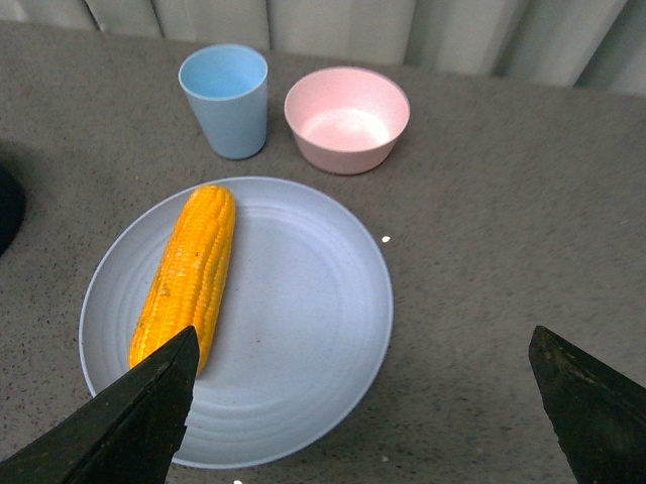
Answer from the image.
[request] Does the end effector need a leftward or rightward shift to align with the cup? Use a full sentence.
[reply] The cup lies to the gripper's left.
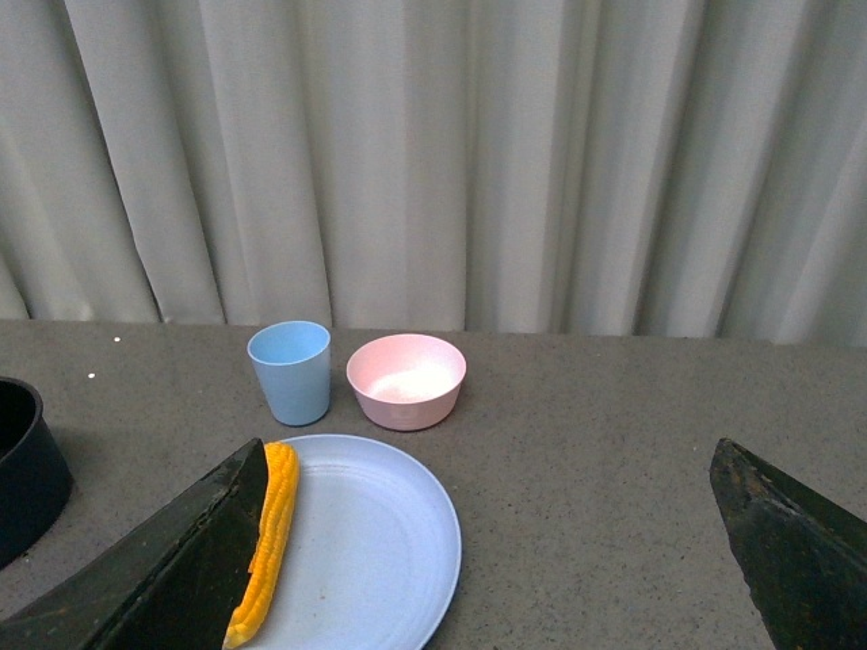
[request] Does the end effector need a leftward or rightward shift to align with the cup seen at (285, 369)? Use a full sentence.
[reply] The cup seen at (285, 369) lies to the gripper's left.
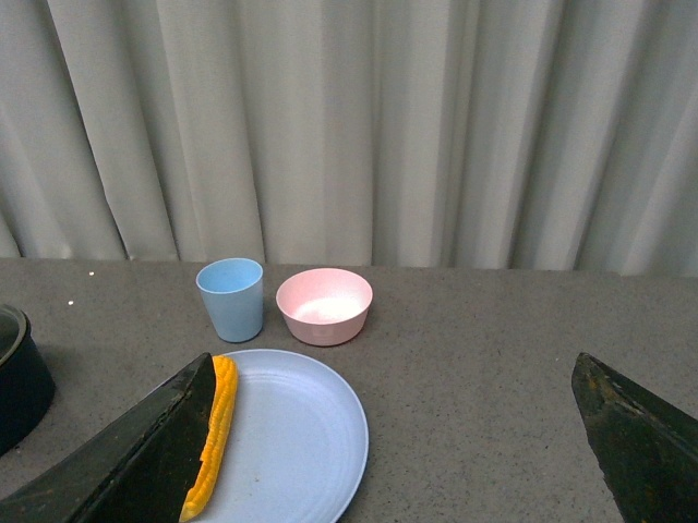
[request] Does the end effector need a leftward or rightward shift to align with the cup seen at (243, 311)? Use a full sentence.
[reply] The cup seen at (243, 311) lies to the gripper's left.
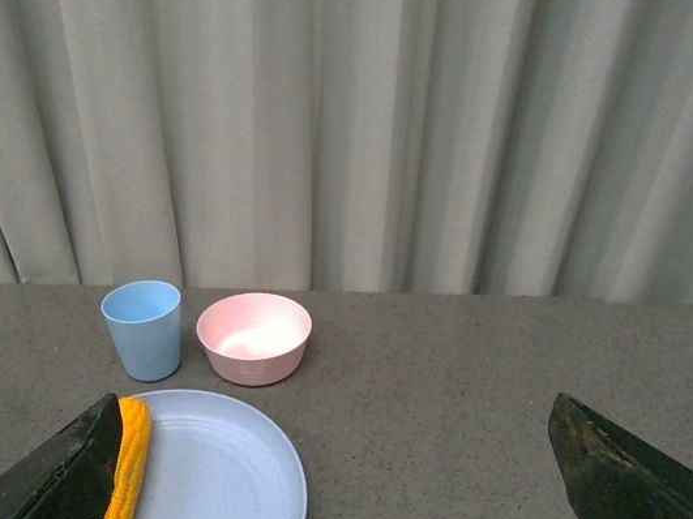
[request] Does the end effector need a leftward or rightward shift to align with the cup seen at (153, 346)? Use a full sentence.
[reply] The cup seen at (153, 346) lies to the gripper's left.
